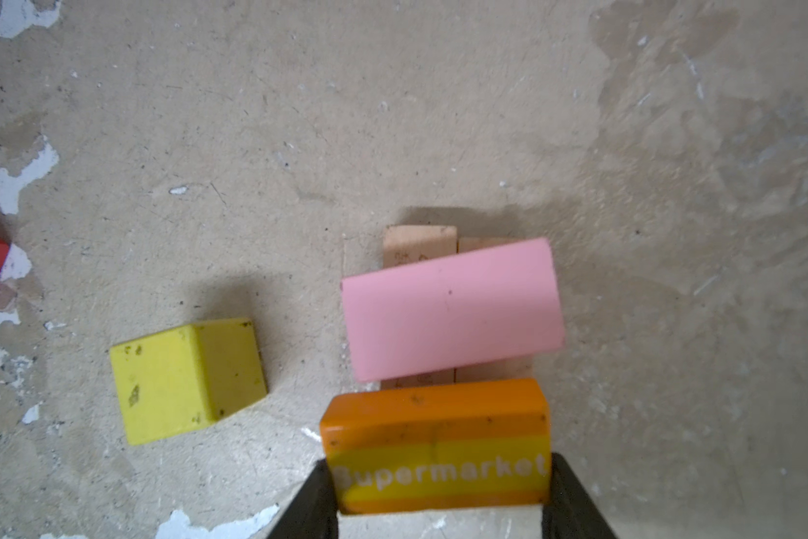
Measuring how far the yellow-green cube located at (186, 373) is from the pink block located at (463, 310), with the tape's end hooked on the pink block located at (463, 310), which way does the tape run across the photo: left or right? left
If I want a cropped picture showing the yellow-green cube located at (186, 373) without the pink block located at (463, 310), should I cut from the right or left side? right
